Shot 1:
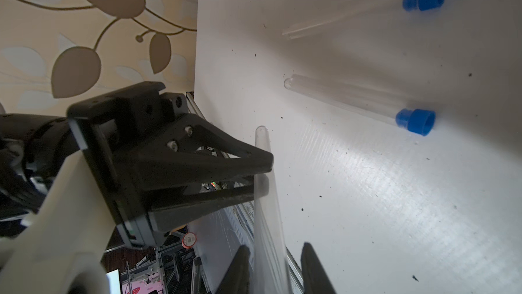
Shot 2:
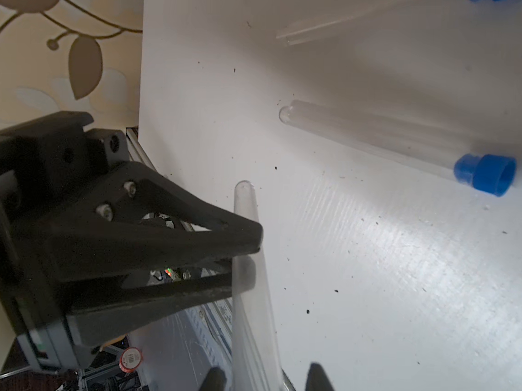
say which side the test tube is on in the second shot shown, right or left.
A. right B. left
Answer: A.
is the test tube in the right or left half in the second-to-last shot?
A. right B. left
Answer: A.
